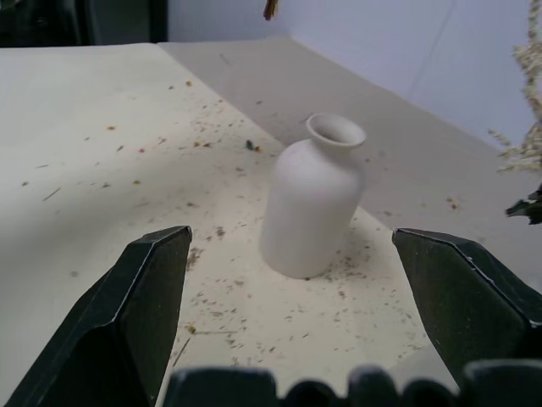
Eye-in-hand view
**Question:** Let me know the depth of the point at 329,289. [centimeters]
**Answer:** 29.9 centimetres

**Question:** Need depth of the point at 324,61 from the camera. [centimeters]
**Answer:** 79.4 centimetres

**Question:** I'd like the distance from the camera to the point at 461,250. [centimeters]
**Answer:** 7.5 centimetres

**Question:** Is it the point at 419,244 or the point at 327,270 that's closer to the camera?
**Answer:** the point at 419,244

